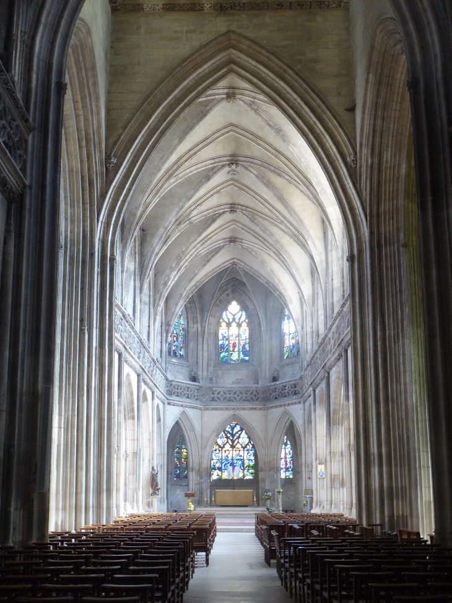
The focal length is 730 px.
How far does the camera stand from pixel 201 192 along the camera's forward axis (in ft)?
90.3

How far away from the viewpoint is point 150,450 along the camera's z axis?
102ft

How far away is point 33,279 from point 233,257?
2505 centimetres

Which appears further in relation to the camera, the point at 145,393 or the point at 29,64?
the point at 145,393

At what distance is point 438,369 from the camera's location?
1081 cm

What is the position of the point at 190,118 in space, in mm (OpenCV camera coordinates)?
(-1073, -5523, 22125)

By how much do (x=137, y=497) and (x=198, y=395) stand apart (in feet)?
38.7

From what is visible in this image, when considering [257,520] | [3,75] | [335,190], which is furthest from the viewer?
[257,520]

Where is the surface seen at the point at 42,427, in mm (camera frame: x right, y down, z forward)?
(-2629, 1809, 10516)

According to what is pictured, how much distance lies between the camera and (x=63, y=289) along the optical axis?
1775 centimetres

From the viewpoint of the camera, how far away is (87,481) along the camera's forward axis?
1758cm

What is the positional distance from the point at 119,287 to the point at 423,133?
1329 centimetres

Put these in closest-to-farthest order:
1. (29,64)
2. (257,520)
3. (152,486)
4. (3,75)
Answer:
(3,75) < (29,64) < (257,520) < (152,486)

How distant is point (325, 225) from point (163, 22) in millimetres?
10072

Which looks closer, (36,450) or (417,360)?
(36,450)

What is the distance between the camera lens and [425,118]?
38.6 feet

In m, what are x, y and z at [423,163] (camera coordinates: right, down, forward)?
(3.10, -2.17, 11.54)

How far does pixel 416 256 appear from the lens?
17.5 metres

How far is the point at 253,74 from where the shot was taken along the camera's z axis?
1898 centimetres

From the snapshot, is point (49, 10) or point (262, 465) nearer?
point (49, 10)

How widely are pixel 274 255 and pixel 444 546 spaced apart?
22524 millimetres

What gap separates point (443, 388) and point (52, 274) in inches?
238

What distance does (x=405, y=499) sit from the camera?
650 inches
